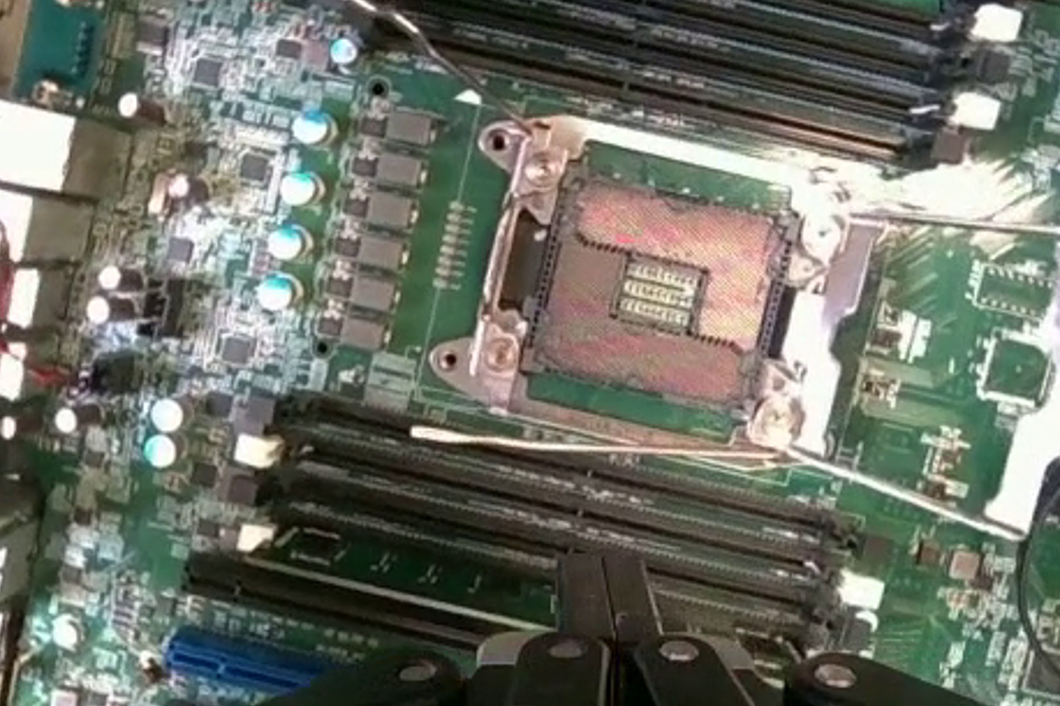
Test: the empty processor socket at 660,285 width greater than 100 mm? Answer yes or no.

no

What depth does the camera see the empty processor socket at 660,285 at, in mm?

229

